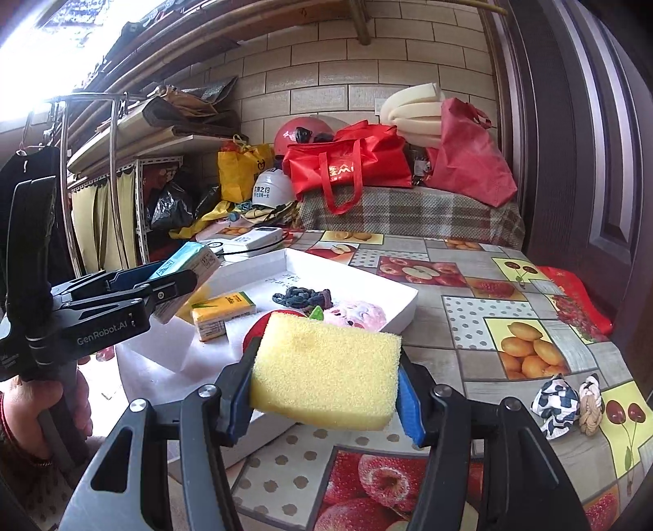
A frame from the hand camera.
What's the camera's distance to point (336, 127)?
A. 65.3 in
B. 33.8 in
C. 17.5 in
B. 33.8 in
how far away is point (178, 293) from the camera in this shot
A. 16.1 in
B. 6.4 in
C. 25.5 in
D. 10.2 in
B. 6.4 in
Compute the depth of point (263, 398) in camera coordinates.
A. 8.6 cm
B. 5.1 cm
A. 8.6 cm
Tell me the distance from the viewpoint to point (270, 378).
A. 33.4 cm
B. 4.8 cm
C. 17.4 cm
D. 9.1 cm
D. 9.1 cm
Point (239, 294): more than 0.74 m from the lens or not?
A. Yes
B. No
B. No
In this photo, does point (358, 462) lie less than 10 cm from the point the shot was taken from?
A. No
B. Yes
A. No
